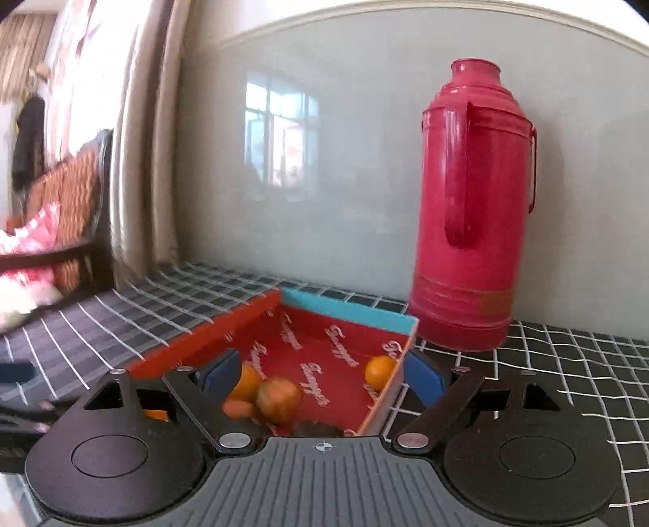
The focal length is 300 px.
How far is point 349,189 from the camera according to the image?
494 millimetres

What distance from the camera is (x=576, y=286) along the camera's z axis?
351 millimetres

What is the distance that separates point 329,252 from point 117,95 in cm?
66.0

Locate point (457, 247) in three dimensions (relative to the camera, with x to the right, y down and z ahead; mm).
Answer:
(144, -34, 300)

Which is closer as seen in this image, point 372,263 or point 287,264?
point 372,263

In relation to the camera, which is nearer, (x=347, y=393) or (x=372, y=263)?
(x=347, y=393)

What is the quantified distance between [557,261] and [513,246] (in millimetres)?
164

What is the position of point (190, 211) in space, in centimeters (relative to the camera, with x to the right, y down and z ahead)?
(-32.2, -16.6, 68.2)

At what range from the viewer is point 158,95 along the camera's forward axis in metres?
0.525

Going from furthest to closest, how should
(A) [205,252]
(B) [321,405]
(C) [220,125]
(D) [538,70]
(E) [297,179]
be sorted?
(A) [205,252]
(C) [220,125]
(E) [297,179]
(D) [538,70]
(B) [321,405]

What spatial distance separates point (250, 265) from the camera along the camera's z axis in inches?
24.87

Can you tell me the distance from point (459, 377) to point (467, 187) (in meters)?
0.228

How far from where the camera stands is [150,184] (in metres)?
0.592

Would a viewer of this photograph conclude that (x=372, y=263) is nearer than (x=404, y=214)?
No

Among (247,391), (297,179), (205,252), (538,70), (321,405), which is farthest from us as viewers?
(205,252)

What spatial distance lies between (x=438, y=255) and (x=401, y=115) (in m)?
0.253

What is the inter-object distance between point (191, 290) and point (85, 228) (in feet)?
1.655

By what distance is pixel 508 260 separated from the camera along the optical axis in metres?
0.293

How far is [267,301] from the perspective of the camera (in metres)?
0.330

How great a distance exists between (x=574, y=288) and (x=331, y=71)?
0.548m

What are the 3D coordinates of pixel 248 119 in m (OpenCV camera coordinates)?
(-0.151, -0.328, 0.549)

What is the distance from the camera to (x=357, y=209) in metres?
0.497

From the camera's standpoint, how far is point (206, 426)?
6.1 centimetres
